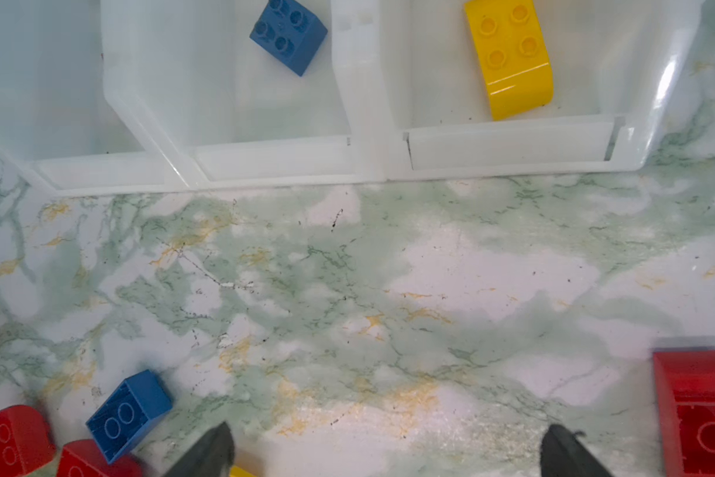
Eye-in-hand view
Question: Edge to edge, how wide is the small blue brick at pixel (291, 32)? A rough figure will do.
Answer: 38 millimetres

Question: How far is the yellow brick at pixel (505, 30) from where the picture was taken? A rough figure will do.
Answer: 200 millimetres

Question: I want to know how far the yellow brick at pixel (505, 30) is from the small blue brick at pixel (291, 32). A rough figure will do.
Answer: 120 millimetres

